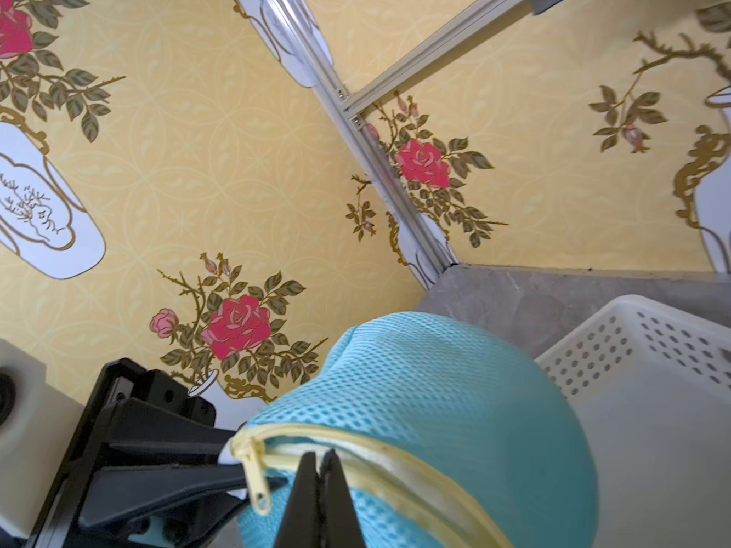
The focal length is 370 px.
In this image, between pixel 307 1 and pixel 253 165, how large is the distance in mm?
301

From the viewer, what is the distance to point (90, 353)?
559 mm

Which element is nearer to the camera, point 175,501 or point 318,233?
point 175,501

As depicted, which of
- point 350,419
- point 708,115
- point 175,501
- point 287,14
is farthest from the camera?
point 287,14

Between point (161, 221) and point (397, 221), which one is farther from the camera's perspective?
point (397, 221)

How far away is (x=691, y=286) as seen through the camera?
53.6cm

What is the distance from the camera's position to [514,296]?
69.0cm

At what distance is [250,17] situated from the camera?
0.666m

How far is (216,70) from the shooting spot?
63.9 cm

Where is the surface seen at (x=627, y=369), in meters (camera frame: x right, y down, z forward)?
(0.297, 0.102, 0.481)

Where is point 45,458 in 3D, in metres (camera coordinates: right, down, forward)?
(-0.140, 0.075, 0.146)

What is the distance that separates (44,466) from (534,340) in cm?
59.1

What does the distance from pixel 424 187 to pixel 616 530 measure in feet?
1.894

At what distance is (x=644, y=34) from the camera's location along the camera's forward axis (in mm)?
416

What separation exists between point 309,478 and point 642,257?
634 millimetres

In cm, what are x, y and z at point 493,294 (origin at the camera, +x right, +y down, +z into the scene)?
(22.8, 3.3, 72.4)

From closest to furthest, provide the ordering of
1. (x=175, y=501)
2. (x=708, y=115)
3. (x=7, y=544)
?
(x=175, y=501)
(x=7, y=544)
(x=708, y=115)

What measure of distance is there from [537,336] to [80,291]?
720 millimetres

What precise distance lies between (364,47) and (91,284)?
605 mm

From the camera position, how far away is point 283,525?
70mm

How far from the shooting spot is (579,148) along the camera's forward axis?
21.03 inches

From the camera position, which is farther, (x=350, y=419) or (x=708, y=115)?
(x=708, y=115)

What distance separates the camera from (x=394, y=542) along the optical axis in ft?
0.360
